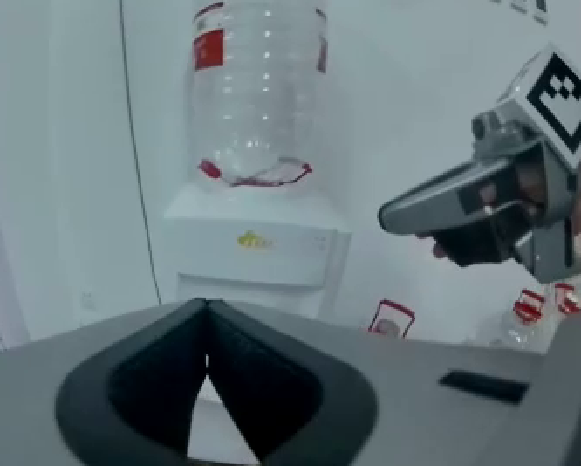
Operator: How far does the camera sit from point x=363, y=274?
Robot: 839 mm
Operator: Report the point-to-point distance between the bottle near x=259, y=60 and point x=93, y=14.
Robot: 506 mm
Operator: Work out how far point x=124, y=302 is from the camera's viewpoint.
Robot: 747 mm
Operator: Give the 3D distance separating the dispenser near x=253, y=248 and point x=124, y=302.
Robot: 611 mm
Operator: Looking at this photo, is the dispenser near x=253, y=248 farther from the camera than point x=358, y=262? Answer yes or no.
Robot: no
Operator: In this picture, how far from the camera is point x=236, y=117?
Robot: 387 mm
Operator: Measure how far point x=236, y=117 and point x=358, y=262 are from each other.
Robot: 576 mm
